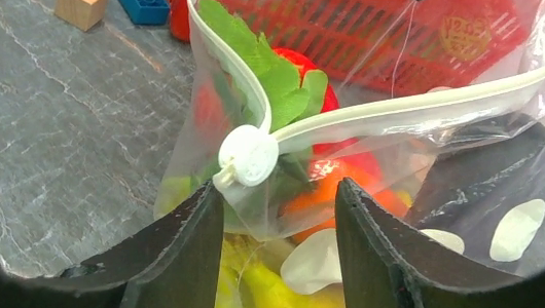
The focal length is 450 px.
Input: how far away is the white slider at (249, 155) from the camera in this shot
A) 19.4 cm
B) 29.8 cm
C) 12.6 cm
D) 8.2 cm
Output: C) 12.6 cm
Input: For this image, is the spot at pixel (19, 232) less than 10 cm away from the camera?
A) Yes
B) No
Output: B) No
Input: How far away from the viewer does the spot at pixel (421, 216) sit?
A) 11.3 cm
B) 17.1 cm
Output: B) 17.1 cm
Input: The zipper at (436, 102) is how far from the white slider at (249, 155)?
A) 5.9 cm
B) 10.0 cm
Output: A) 5.9 cm
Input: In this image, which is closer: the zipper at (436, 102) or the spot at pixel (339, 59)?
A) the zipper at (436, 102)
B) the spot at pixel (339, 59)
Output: A) the zipper at (436, 102)
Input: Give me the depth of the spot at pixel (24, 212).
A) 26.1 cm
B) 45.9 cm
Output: A) 26.1 cm
